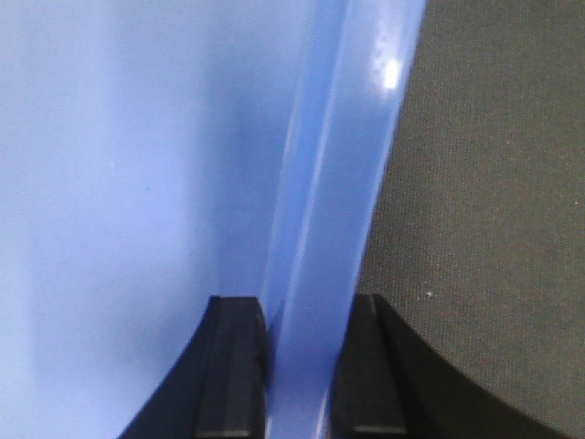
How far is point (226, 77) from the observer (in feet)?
0.480

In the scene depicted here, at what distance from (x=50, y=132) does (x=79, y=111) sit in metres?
0.011

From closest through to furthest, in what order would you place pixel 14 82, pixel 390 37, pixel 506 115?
pixel 390 37
pixel 14 82
pixel 506 115

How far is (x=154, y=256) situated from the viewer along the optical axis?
0.151 metres

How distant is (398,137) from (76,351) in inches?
9.25

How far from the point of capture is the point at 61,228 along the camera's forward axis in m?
0.145

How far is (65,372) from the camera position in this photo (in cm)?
15.0

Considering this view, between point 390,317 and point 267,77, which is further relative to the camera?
point 267,77

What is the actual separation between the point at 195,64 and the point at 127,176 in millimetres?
42

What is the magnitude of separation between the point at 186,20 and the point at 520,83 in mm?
253

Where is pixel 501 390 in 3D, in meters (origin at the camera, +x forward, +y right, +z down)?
(0.285, 0.131, 0.116)

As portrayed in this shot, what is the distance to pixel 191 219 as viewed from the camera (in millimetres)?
151

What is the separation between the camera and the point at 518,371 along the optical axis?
0.289 meters

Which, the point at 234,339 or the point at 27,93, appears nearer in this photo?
the point at 234,339

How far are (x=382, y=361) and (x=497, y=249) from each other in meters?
0.242

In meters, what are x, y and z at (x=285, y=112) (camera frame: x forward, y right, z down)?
(0.149, -0.002, -0.030)

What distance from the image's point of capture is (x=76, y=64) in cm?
13.9

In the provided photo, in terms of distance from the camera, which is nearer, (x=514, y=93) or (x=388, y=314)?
(x=388, y=314)

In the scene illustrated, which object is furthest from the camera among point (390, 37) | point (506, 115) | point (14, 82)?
point (506, 115)

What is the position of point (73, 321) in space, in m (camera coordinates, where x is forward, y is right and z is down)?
(0.149, -0.071, 0.038)

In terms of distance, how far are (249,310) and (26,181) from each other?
0.088 m

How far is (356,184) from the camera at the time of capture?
0.294 feet

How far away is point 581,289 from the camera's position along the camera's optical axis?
11.45 inches
